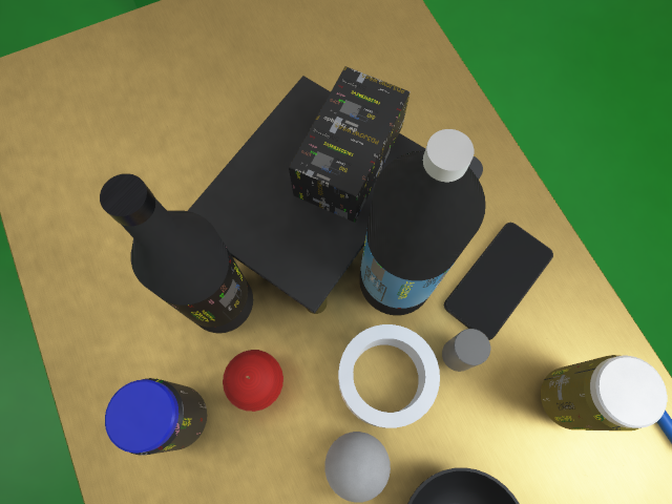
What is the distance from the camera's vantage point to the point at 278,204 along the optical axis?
56.6 cm

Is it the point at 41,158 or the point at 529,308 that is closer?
the point at 529,308

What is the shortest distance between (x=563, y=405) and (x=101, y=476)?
489 mm

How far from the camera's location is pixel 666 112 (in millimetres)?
1468

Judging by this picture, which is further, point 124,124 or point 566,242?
point 124,124

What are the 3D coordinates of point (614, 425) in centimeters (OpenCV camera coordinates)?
(25.0, 15.6, 46.4)

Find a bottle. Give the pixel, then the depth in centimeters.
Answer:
(180, 256), 40.0 centimeters

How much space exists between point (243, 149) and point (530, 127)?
3.635ft

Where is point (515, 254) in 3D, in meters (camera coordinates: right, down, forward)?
(0.216, 0.003, 0.626)

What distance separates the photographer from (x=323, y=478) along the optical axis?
0.56m

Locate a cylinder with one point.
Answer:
(466, 350)

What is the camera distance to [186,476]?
555mm

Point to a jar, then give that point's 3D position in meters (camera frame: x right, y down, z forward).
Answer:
[154,417], at (-0.161, 0.147, 0.461)

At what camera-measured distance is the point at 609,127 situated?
1453 mm

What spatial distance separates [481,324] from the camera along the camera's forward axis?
0.60 meters

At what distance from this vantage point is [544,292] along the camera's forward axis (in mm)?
620

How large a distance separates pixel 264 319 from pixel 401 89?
29.9cm

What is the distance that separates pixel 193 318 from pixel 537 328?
389 millimetres

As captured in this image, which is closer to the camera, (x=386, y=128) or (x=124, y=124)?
(x=386, y=128)

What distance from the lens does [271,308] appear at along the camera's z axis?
24.14 inches
